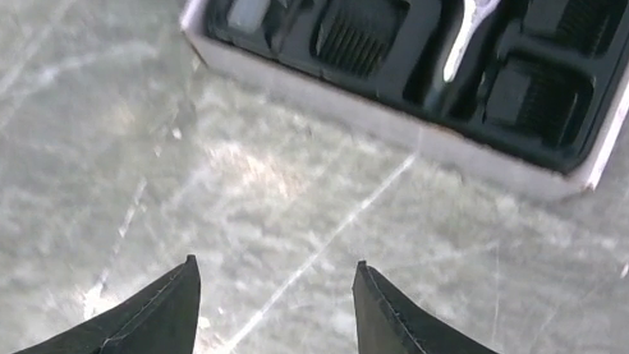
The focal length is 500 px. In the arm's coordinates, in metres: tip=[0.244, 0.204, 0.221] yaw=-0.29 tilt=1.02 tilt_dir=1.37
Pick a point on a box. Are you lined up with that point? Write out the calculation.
Box: at (554, 82)
Where the gripper would land if lowered straight down: (329, 282)
Gap right in the image ≈ 0.143 m
Gap up in the image ≈ 0.123 m
Image right, in the arm's axes = (cos(yaw), sin(yaw)) = (cos(-0.29), sin(-0.29)) = (0.958, -0.286)
Image up, in the arm's axes = (-sin(yaw), cos(yaw)) = (0.286, 0.958)
Move = gap right × image right + gap up × image up = 0.143 × (0.958, -0.286) + 0.123 × (0.286, 0.958) = (0.172, 0.077) m
Goal = tip + move = (0.244, 0.204) + (0.172, 0.077) = (0.416, 0.281) m
Distance to move = √(0.172² + 0.077²) = 0.188 m
Lined up (within 0.02 m)? 0.188 ≥ 0.02, so no
